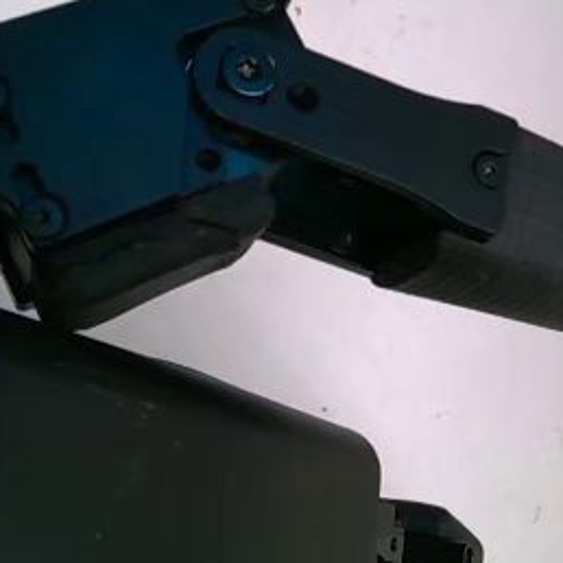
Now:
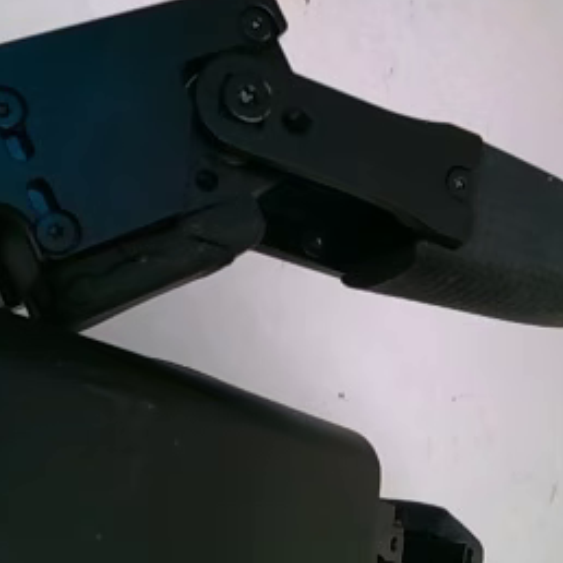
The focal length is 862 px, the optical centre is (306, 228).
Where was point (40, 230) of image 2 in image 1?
moved
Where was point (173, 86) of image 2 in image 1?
moved
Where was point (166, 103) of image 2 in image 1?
moved
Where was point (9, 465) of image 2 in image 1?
on the gripper
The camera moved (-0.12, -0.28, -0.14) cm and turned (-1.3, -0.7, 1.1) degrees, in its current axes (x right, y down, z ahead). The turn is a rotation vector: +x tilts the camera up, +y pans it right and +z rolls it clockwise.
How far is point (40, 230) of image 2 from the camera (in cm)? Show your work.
Match in image 1: it moved, so can't triangulate
Depth: about 7.7 cm
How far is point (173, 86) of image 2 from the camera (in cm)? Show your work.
Match in image 1: it moved, so can't triangulate
Depth: about 8.6 cm
